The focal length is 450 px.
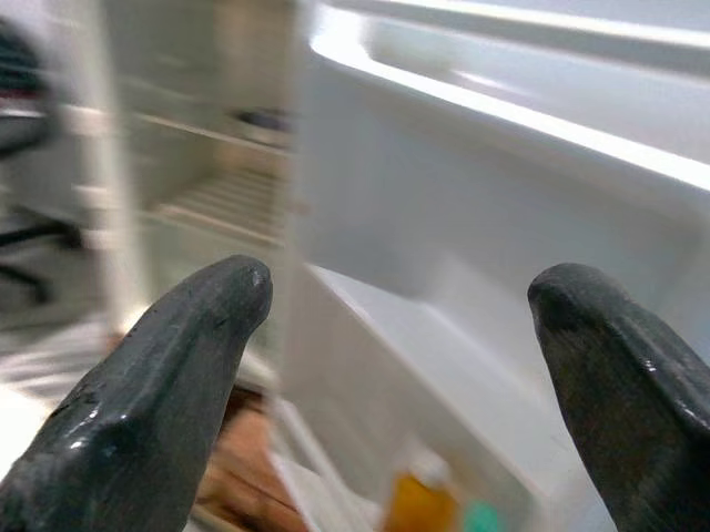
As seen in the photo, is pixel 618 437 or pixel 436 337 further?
pixel 436 337

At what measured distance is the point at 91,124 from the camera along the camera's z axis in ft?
2.240

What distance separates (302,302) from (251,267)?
1.357 feet

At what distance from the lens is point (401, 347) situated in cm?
39.4

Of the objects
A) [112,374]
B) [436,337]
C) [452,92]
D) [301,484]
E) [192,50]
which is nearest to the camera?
[112,374]

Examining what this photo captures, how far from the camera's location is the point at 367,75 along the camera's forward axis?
342 millimetres

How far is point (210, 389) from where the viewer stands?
0.238ft

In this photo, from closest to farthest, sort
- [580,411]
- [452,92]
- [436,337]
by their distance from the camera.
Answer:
[580,411]
[452,92]
[436,337]

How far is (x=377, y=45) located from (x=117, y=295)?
71.9 centimetres

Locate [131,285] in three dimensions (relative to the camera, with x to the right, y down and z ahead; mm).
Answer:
(-426, 48, 873)

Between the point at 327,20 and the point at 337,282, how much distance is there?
243 millimetres

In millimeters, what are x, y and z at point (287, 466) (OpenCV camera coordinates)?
(-83, 277, 600)

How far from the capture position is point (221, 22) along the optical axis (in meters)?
0.861

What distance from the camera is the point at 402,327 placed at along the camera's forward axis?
0.415 metres

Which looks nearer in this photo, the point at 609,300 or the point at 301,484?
the point at 609,300

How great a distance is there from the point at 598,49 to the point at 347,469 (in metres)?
0.517

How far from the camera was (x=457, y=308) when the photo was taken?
398 mm

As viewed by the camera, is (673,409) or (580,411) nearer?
(673,409)

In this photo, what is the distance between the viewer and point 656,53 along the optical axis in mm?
192

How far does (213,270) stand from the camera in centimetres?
8.8

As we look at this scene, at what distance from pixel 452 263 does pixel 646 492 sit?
0.332 meters

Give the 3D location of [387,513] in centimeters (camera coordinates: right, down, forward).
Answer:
(4.0, 26.1, 45.6)

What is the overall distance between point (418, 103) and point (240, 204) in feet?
1.991
